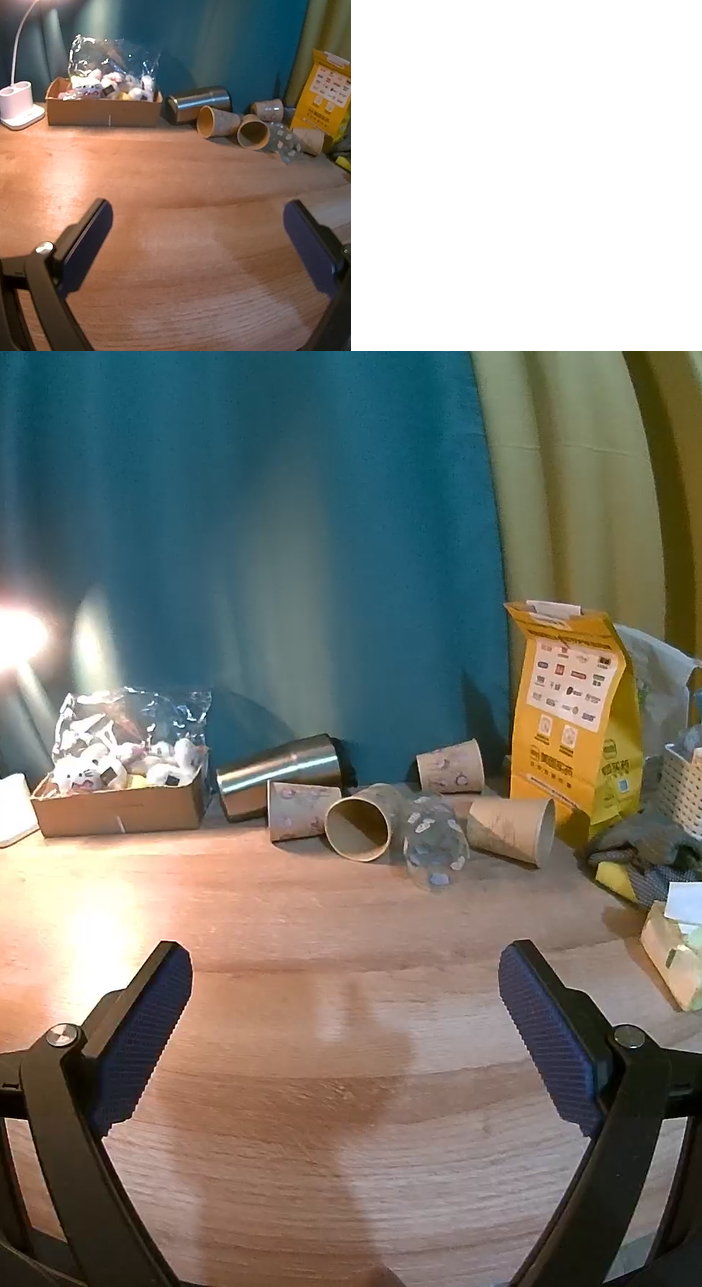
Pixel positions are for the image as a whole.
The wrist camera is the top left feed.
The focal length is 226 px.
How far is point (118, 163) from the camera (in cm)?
38.0
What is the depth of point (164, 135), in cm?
49.3
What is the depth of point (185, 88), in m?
0.62
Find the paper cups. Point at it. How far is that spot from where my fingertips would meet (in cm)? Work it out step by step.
Where the fingertips would meet: at (196, 201), depth ≈ 13.1 cm
Paper cups: at (219, 121), depth ≈ 49.5 cm
Ahead = object depth - fingertip depth = 49.5 - 13.1 = 36.4 cm
Right of the fingertips ≈ 5.2 cm
Down from the fingertips ≈ -8.1 cm
Straight-line distance = √(ahead² + right² + down²) = √(36.4² + 5.2² + (-8.1)²) = 37.7 cm
